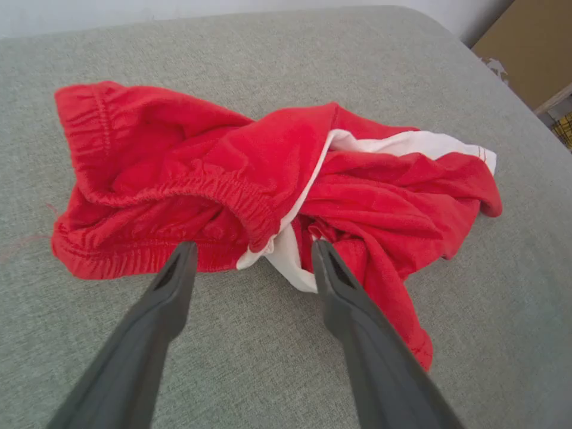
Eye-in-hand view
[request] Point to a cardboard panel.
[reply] (x=553, y=42)
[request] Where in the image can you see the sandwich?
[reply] No sandwich in view
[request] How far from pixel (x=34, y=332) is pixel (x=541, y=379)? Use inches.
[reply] 13 inches
